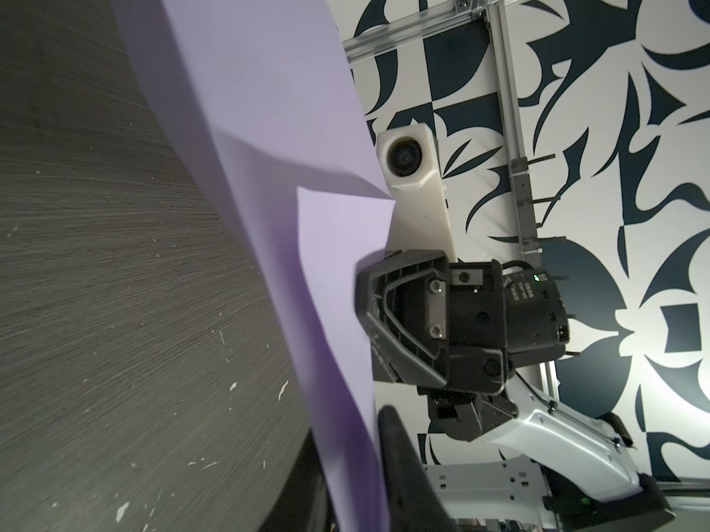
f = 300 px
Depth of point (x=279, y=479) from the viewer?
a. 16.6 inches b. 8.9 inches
a
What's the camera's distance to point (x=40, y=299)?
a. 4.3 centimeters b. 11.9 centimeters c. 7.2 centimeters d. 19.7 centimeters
d
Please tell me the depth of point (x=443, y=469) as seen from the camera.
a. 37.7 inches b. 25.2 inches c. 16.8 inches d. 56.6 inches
c
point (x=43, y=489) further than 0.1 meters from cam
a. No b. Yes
b
